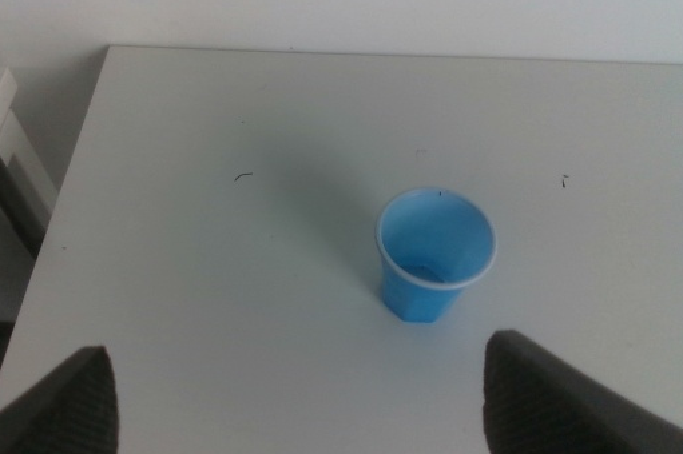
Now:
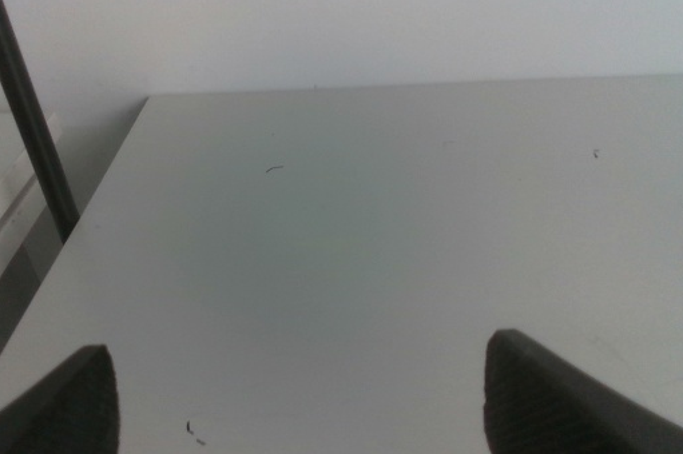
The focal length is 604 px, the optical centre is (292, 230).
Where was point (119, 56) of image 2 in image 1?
[74, 4]
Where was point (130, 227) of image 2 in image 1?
[99, 251]
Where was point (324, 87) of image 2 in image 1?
[301, 49]
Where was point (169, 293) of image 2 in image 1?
[140, 343]
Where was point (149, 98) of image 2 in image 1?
[109, 48]
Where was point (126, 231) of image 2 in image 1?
[95, 256]
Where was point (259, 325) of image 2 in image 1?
[225, 390]
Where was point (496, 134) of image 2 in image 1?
[472, 142]
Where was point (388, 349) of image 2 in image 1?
[339, 427]
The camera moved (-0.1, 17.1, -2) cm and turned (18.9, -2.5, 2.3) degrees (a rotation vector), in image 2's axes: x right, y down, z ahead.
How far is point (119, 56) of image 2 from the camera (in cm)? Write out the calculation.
In image 1: (74, 4)
Lens distortion: small
Corrected for the turn = (74, 4) rotated by (-18.9, 2.5, -2.3) degrees = (111, 222)
Parallax in y = 222 - 56 = 166 px
Pixels from centre = 222 - 230 = -8 px
Depth = (focal length × move down - pixels from centre × move ahead) / parallax = (604 × 17.1 - (-8) × (-2)) / 166 = (10328.4 - 16) / 166 = 10312.4 / 166 = 62.1 cm
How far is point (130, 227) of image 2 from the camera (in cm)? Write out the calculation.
In image 1: (99, 251)
Lens distortion: small
Corrected for the turn = (99, 251) rotated by (-18.9, 2.5, -2.3) degrees = (120, 467)
Parallax in y = 467 - 227 = 240 px
Pixels from centre = 467 - 230 = 237 px
Depth = (focal length × move down - pixels from centre × move ahead) / parallax = (604 × 17.1 - 237 × (-2)) / 240 = (10328.4 - (-474)) / 240 = 10802.4 / 240 = 45.0 cm
